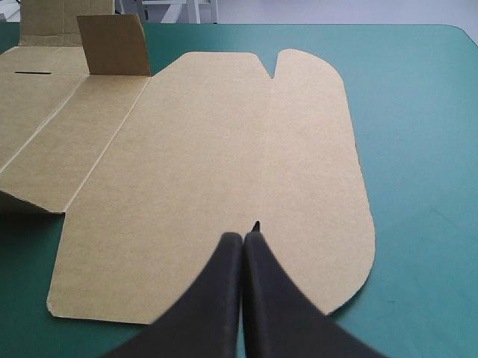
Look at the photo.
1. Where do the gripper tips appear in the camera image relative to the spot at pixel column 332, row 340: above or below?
above
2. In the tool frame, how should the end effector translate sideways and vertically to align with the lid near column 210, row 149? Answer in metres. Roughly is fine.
0.03 left, then 0.06 down
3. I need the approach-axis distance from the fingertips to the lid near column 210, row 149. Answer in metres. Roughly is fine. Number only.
0.28
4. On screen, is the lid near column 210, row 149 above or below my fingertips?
above
